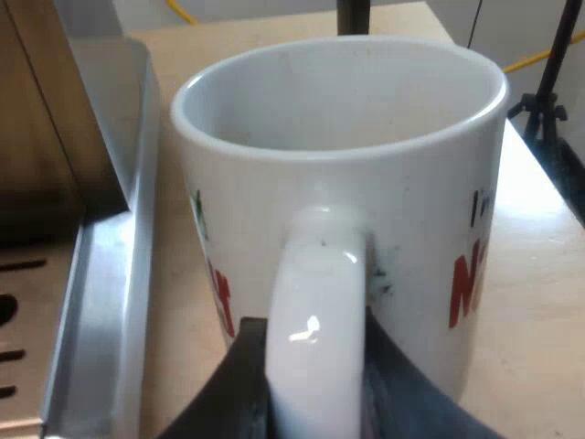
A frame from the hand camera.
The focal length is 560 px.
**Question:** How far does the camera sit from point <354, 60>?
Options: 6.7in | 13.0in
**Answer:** 6.7in

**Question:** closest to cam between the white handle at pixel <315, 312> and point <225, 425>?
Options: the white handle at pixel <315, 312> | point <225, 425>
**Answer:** point <225, 425>

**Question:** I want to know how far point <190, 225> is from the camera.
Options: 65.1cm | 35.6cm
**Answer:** 35.6cm

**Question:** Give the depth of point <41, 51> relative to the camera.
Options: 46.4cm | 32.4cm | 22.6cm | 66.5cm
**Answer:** 22.6cm

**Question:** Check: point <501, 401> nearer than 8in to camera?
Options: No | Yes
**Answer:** No

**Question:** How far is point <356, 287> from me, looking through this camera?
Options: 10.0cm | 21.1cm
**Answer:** 10.0cm

